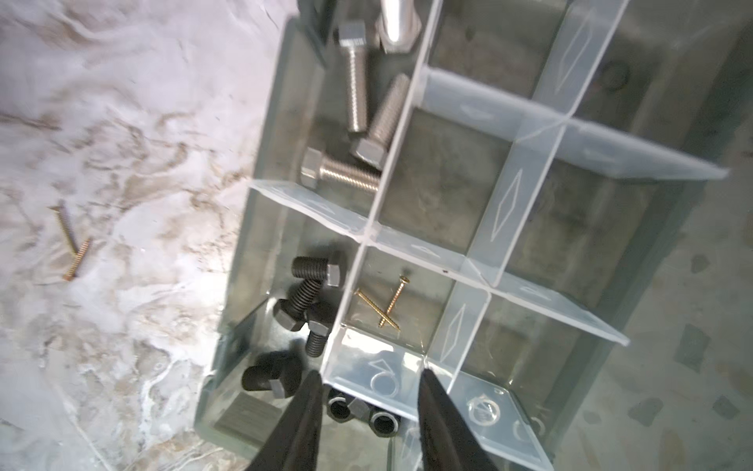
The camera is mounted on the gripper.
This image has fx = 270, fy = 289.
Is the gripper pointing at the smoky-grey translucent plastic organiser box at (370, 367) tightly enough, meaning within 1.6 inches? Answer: no
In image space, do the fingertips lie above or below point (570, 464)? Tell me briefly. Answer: The fingertips appear above point (570, 464) in the photo.
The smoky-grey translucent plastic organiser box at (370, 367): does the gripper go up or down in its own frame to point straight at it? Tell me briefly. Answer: Move the gripper down.
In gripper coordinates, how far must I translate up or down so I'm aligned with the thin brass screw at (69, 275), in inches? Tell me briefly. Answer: Move 1.4 inches down.
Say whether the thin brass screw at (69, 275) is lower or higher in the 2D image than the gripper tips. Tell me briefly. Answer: The thin brass screw at (69, 275) is higher in the 2D image.
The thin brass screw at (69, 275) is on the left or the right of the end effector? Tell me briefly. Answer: Should be left.
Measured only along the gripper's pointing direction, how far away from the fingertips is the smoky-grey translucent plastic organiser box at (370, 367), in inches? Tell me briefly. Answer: Around 1.9 inches forward.
